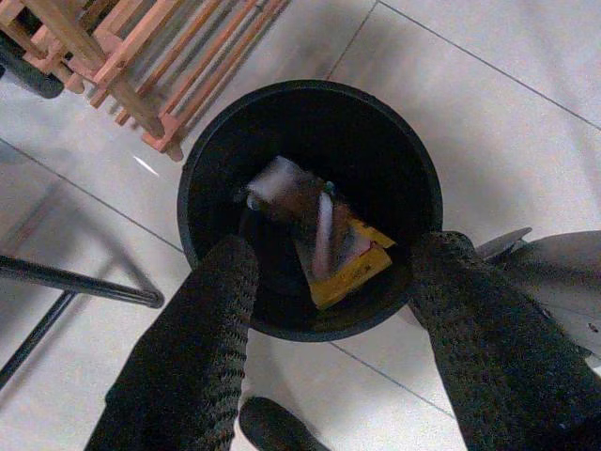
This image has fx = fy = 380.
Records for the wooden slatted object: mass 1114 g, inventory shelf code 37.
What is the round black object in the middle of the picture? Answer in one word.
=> Bin
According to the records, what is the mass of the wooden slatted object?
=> The wooden slatted object has a mass of 1114 g.
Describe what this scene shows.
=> The view looks down into a round black bin with some blurry litter inside, including a piece with yellow on it. The bin stands on a pale tiled floor, with a wooden slatted object at the upper left and dark metal legs at the left. Two dark, textured gripper fingers reach in from the bottom.
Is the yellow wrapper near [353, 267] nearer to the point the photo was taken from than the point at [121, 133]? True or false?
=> true
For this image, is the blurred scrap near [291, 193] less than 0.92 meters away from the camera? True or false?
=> true
